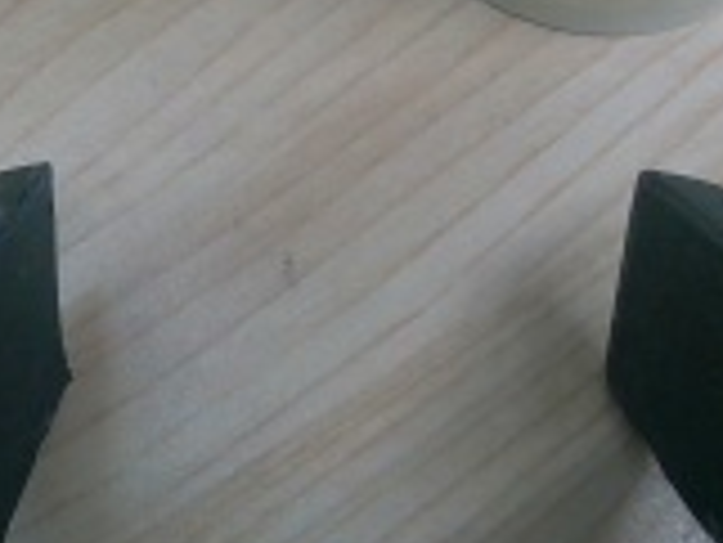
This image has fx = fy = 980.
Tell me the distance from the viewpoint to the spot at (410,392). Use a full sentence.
The z-distance from the camera to the spot at (410,392) is 109 mm.
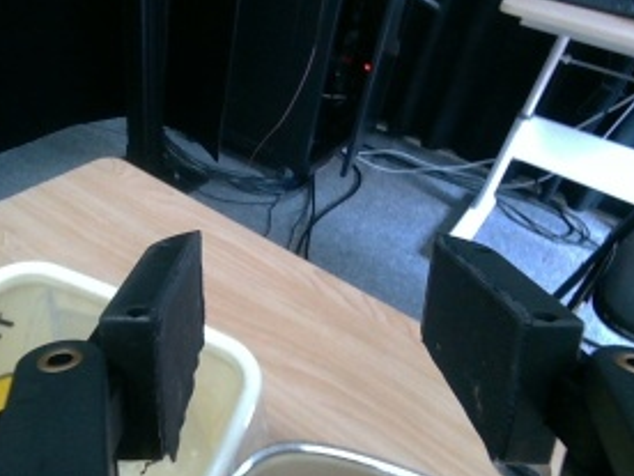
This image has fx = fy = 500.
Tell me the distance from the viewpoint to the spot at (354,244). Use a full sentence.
The z-distance from the camera to the spot at (354,244) is 1646 mm.
